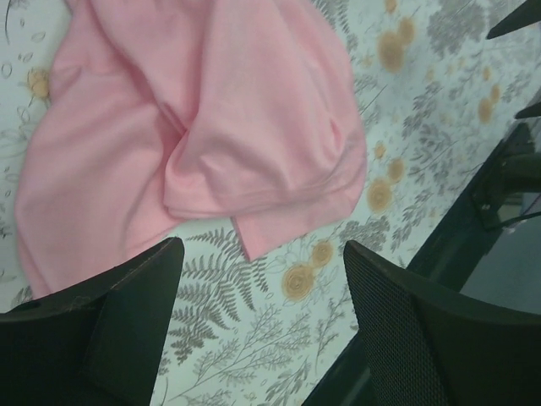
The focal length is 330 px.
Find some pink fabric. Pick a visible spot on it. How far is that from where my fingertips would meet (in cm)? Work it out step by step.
Where the fingertips would meet: at (260, 246), depth: about 14.9 cm
Pink fabric: at (196, 109), depth: about 22.9 cm
Ahead = object depth - fingertip depth = 22.9 - 14.9 = 8.0 cm
Right of the fingertips: about -4.5 cm
Down from the fingertips: about -8.5 cm
Straight-line distance = sqrt(ahead^2 + right^2 + down^2) = sqrt(8.0^2 + (-4.5)^2 + (-8.5)^2) = 12.5 cm
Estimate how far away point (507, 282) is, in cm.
57.7
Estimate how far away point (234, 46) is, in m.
0.220
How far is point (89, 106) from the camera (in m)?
0.224
